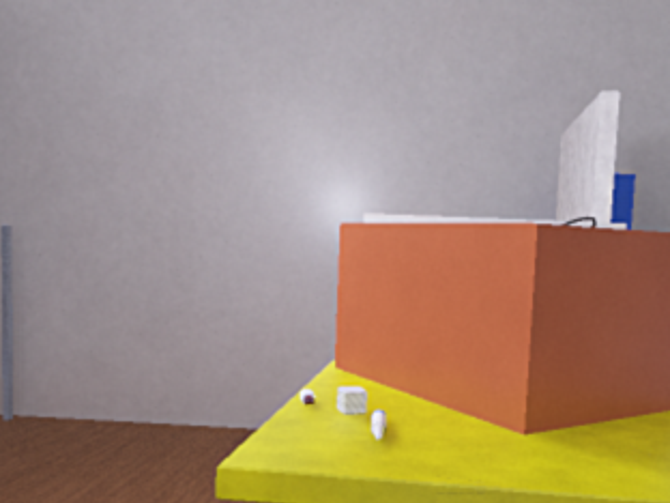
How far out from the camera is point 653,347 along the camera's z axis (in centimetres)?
79.2

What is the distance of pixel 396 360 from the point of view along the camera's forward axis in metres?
0.90

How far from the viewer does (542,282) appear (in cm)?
69.3

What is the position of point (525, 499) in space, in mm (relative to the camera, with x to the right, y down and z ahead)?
(153, 200, 530)

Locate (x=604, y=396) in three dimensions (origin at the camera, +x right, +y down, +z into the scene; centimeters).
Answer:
(30.7, 16.5, 75.1)

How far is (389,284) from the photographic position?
36.00 inches

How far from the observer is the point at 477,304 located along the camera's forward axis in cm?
76.0

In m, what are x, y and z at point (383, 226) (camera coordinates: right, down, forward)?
(0.067, -0.032, 0.932)

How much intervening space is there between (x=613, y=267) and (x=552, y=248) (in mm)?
100

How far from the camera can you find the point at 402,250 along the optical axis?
891 mm

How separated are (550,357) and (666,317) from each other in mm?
202

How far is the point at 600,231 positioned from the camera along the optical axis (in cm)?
73.4

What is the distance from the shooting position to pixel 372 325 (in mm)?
948

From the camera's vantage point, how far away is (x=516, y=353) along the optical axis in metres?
0.70

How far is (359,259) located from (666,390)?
441 millimetres
